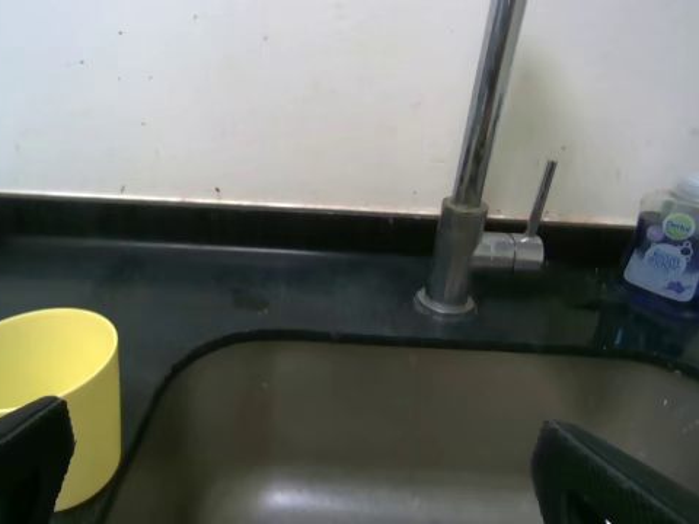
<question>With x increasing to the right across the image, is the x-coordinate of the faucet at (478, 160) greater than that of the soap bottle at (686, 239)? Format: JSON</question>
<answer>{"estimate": "no"}</answer>
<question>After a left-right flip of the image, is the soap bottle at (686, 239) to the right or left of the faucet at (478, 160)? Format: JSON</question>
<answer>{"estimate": "left"}</answer>
